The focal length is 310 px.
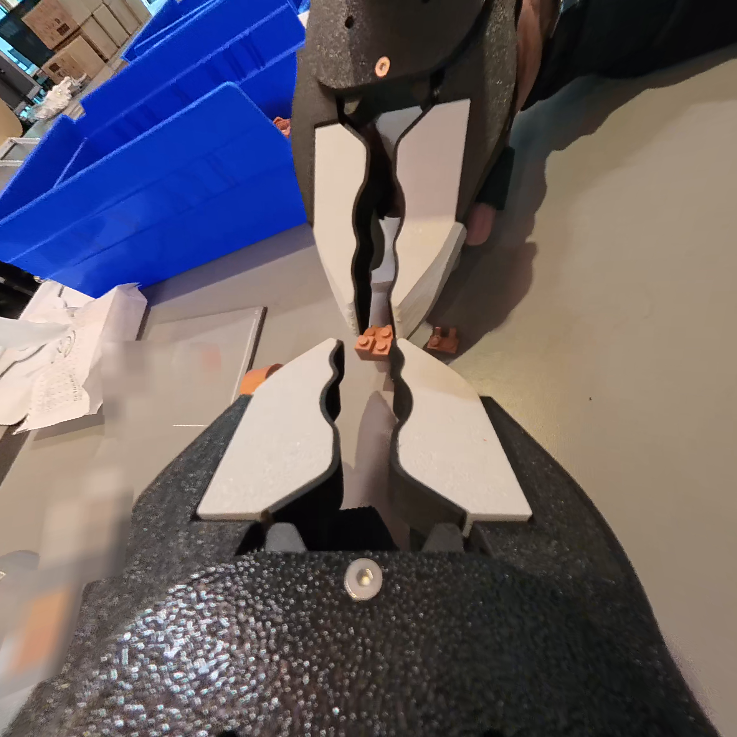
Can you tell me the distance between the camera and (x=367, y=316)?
156 mm

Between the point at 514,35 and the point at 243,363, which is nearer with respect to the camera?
the point at 514,35

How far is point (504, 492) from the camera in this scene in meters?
0.066

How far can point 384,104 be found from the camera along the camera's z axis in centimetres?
13.0

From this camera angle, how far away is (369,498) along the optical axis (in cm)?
15.1

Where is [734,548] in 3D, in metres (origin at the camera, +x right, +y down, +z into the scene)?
(0.120, 0.059, 0.101)

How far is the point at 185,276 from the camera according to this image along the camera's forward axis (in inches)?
11.98

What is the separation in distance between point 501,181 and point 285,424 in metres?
0.138

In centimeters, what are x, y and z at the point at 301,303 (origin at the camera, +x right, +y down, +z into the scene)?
(-4.9, -4.8, 22.7)

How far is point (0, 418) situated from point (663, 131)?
1.913 feet

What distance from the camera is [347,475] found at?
161mm

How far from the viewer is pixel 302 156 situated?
141mm

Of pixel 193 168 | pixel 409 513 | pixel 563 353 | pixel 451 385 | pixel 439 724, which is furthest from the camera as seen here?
pixel 193 168

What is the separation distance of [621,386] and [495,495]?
0.106 meters

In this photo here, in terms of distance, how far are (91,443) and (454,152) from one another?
0.318 meters

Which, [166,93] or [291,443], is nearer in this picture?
[291,443]

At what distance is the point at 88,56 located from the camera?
165.8cm

